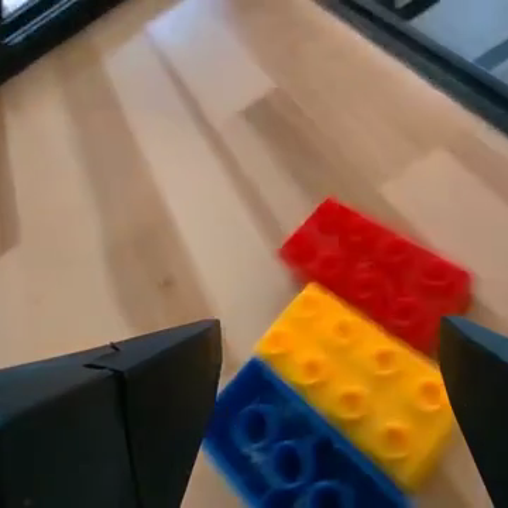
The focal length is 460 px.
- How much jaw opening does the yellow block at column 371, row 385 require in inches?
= 1.2
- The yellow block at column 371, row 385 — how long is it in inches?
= 2.3
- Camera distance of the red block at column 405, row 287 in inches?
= 5.6
